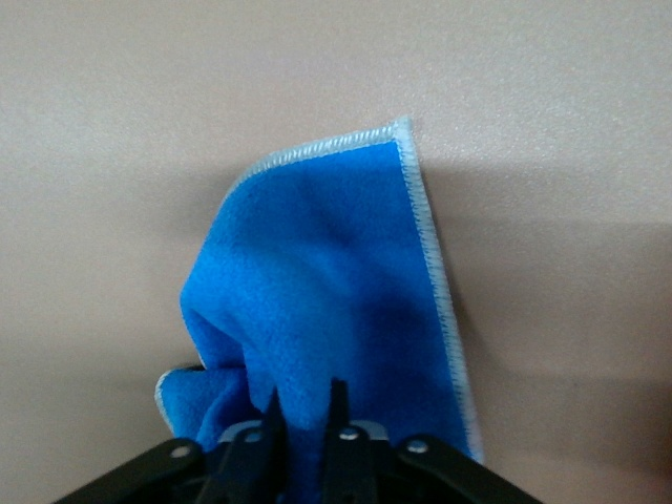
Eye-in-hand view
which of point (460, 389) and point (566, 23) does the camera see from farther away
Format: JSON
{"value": "point (460, 389)"}
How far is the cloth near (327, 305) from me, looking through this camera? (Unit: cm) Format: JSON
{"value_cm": 14.2}
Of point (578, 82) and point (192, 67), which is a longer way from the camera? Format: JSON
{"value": "point (192, 67)"}
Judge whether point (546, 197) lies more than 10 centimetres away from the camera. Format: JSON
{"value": true}
